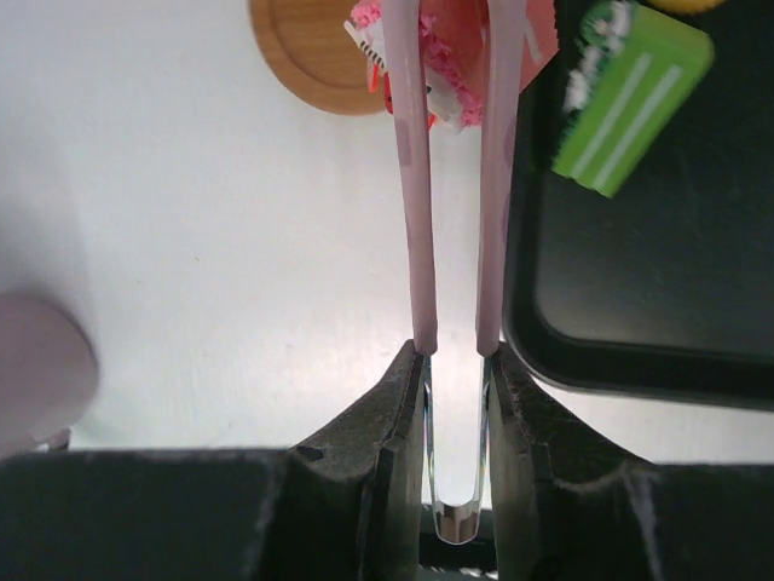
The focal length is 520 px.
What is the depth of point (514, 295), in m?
0.240
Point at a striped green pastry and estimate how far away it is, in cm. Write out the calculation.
Position in the image: (625, 97)
Edges: (571, 77), (668, 120)
Size in the image = √((668 − 571)² + (120 − 77)²) = 106 px
Real size ≈ 4.1 cm
Distance from the camera = focal length × real size ÷ size in the image = 520 × 4.1 ÷ 106 = 20.1 cm
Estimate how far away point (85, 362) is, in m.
0.281
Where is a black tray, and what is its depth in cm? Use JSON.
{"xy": [757, 285], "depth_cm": 23.7}
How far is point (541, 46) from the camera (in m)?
0.141
